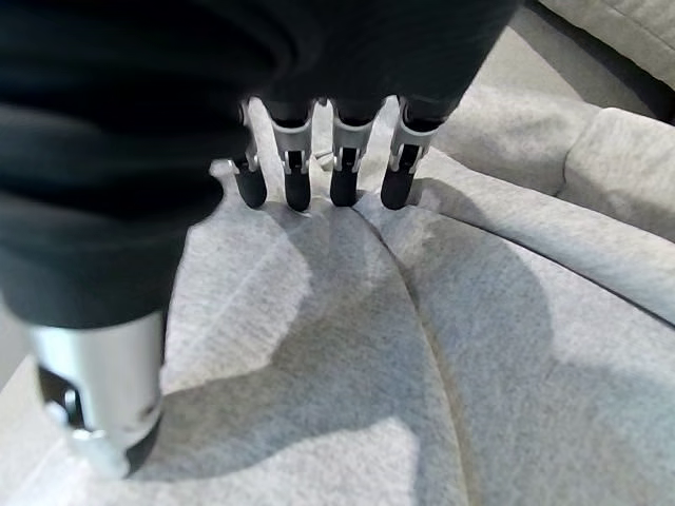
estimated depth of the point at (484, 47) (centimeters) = 7
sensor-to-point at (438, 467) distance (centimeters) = 9
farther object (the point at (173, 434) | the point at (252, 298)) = point at (252, 298)
